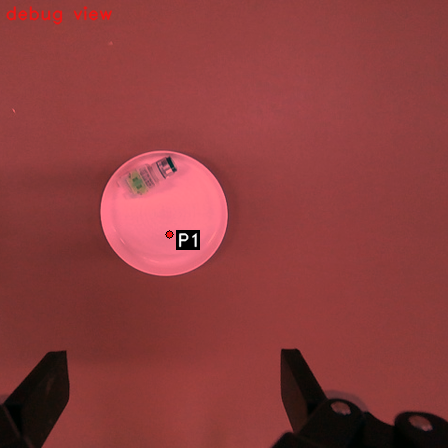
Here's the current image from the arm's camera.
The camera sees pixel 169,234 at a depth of 546 mm.
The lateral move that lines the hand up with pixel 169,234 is 29 mm left.
